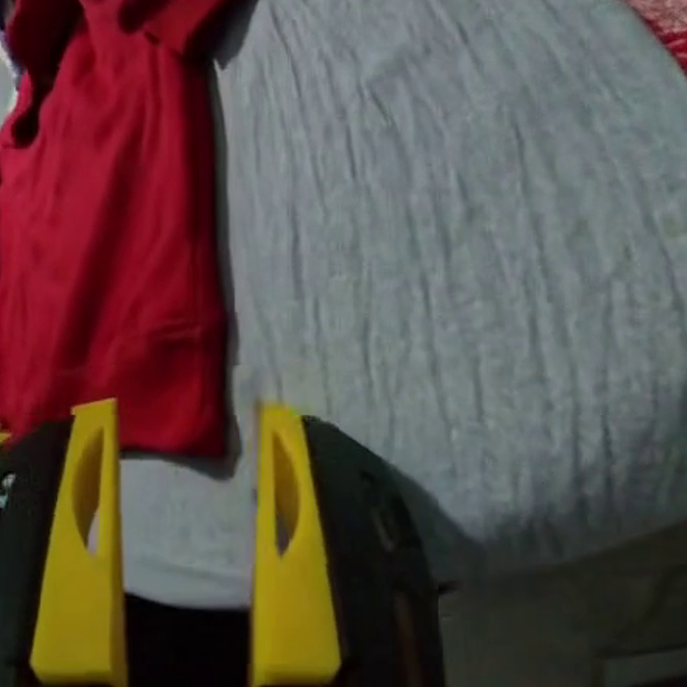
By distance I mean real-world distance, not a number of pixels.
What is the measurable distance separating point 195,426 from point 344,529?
0.114 metres

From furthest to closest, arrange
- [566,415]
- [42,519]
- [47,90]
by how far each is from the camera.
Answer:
[47,90], [566,415], [42,519]

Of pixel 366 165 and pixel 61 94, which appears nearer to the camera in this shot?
pixel 366 165

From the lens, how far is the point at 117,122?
26.4 cm

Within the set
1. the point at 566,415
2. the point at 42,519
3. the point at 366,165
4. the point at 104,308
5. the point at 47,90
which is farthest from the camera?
the point at 47,90

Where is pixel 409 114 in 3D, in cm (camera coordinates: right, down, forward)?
(2.6, -7.5, 14.1)

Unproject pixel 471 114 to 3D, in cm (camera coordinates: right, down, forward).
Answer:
(4.3, -6.9, 12.8)

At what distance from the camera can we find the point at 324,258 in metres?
0.160

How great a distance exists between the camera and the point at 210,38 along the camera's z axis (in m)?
0.212

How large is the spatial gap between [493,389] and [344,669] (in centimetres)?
8.2

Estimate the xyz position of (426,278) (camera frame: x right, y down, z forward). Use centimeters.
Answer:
(2.5, -1.9, 13.5)

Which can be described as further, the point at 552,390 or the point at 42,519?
the point at 552,390

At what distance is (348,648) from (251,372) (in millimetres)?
131

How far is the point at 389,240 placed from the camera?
0.144m

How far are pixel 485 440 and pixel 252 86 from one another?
181mm

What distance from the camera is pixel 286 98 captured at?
0.178 meters

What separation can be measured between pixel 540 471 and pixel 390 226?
0.277 feet

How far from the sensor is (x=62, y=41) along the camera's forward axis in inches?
15.37

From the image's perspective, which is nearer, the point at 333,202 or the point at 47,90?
the point at 333,202

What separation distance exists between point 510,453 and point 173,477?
163 mm

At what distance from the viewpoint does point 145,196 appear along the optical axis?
0.767 ft

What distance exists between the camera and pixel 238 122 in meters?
0.197

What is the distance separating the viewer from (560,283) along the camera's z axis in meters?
0.111
